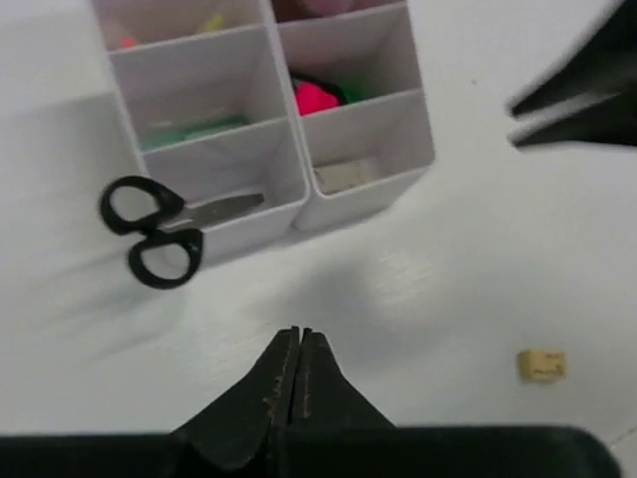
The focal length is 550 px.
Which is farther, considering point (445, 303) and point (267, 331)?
point (445, 303)

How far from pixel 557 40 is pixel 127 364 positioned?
495 mm

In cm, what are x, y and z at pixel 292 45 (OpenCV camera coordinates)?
(-1.6, -12.3, 35.3)

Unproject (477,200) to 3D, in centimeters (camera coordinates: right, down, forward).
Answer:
(13.5, -3.2, 46.3)

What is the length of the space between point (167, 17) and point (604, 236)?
399 mm

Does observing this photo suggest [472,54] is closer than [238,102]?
No

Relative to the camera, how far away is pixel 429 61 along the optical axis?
0.497 m

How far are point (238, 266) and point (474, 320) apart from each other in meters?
0.189

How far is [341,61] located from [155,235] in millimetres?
193

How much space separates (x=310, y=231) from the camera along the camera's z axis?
418 millimetres

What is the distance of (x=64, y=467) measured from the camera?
0.031 metres

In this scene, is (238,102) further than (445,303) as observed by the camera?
No

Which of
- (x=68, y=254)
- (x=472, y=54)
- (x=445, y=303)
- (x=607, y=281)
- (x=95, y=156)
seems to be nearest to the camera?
(x=68, y=254)

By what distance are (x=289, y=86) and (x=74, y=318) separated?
205 millimetres

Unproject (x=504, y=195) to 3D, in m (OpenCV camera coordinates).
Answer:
(0.160, -0.037, 0.471)

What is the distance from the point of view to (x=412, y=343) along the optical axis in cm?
40.7

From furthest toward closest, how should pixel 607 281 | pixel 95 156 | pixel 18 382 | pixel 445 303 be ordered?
pixel 607 281 → pixel 445 303 → pixel 95 156 → pixel 18 382

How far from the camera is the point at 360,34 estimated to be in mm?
372

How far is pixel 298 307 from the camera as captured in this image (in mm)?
396

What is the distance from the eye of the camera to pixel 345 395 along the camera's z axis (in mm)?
94

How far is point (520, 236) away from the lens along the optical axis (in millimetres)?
461

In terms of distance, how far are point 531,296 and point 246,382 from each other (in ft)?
1.290

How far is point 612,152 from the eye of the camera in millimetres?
517
